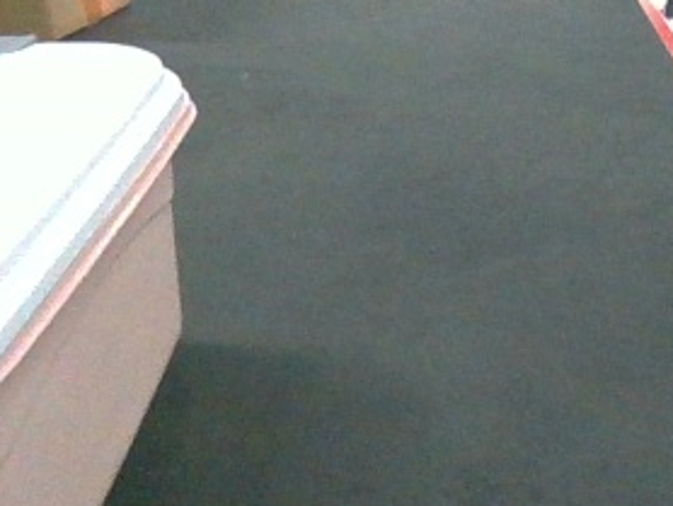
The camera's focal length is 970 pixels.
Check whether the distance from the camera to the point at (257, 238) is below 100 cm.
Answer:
yes
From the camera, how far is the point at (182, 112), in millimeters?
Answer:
About 486 mm.
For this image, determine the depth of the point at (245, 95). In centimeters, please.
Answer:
Its depth is about 106 cm.
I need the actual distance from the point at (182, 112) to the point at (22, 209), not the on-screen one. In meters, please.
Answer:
It comes to 0.16 m.
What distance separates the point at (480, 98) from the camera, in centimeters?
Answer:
103 cm.
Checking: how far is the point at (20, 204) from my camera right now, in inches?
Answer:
Somewhere near 14 in.
